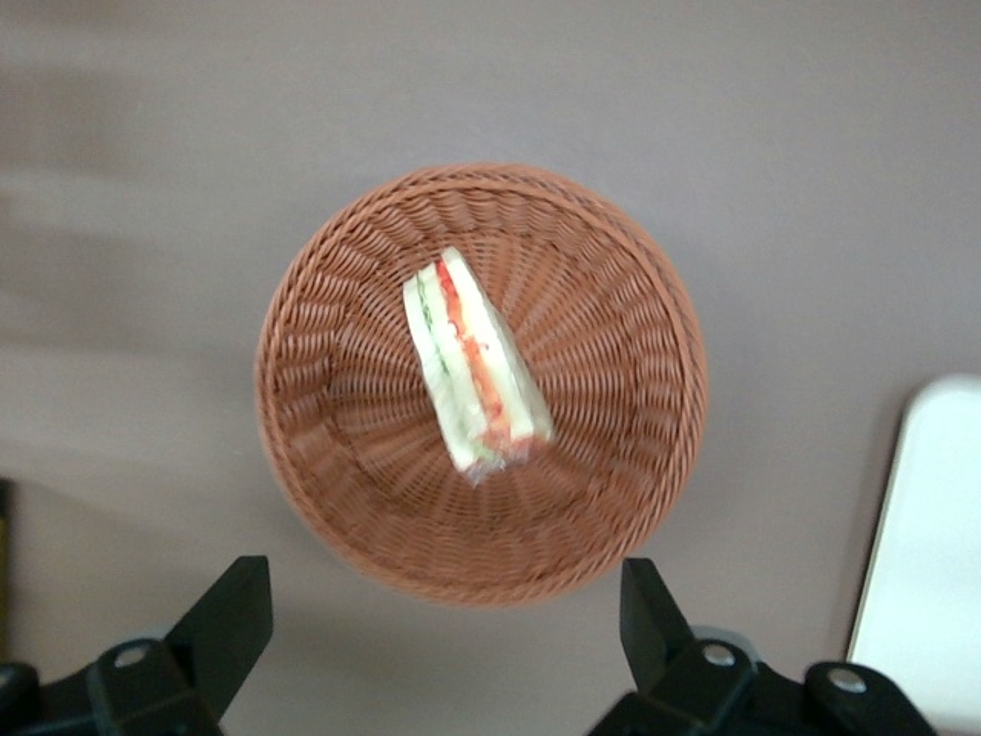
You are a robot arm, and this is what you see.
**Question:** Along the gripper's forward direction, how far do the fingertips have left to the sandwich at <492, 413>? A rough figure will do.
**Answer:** 16 centimetres ahead.

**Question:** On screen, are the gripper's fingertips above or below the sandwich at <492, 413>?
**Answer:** In the shot, the gripper's fingertips are below the sandwich at <492, 413>.

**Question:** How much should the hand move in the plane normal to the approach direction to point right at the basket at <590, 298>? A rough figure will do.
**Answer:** It's 8 centimetres to the right and 6 centimetres up.

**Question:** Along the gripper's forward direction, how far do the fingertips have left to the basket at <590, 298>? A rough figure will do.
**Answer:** 27 centimetres ahead.

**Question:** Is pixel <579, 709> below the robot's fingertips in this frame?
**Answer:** Yes.

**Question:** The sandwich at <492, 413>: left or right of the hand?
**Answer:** Looks like right.

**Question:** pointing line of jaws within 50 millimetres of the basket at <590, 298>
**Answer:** No.

